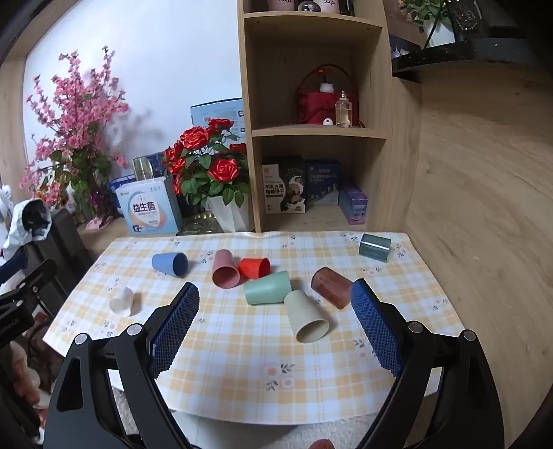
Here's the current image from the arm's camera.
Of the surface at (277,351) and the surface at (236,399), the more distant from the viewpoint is the surface at (277,351).
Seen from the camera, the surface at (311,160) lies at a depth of 93.1 cm.
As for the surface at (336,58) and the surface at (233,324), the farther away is the surface at (336,58).
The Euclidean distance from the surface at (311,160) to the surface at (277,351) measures 80.0 cm.
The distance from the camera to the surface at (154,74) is 73.0 cm.
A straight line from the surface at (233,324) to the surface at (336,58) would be 105.2 cm long.
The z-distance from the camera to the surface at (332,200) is 97.7 cm.
